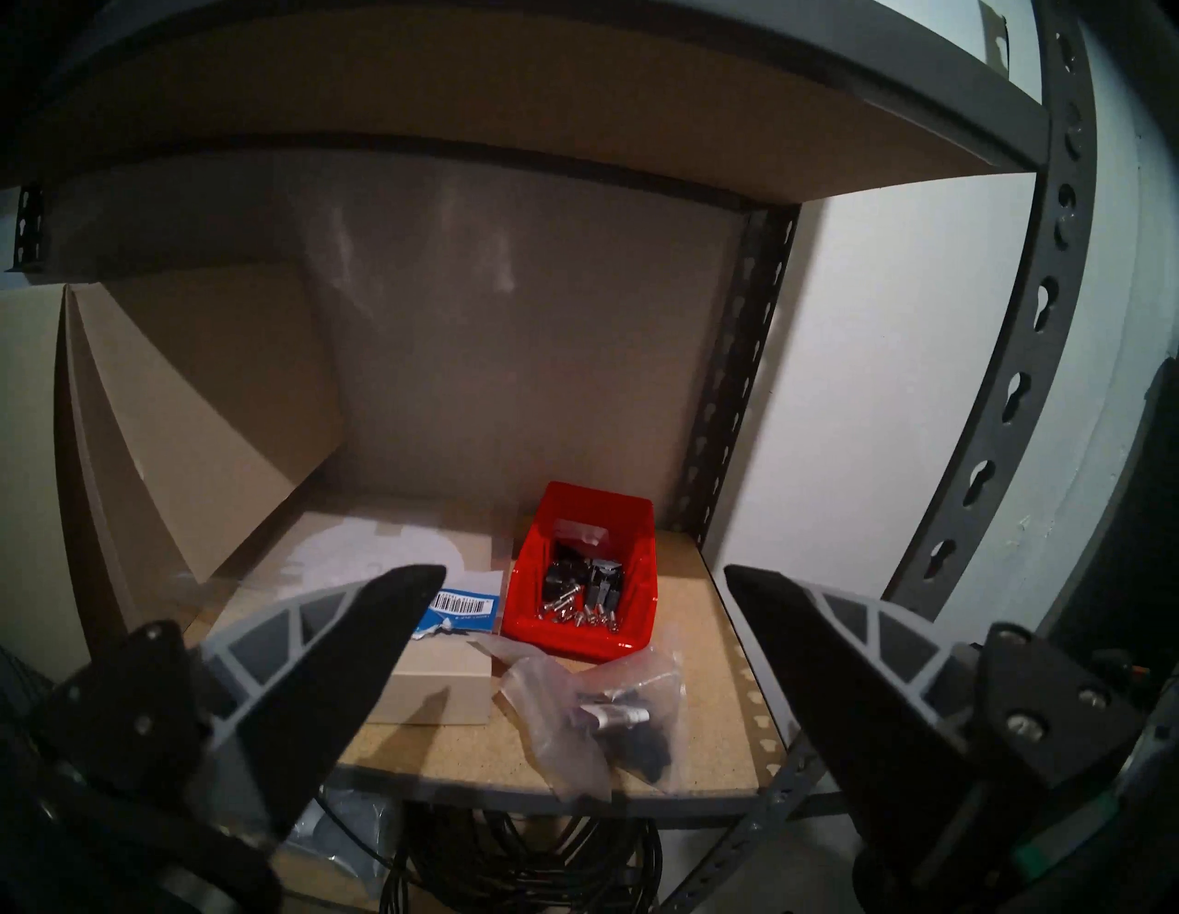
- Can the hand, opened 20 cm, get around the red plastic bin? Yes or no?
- yes
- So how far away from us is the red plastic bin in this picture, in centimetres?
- That's 43.7 cm.
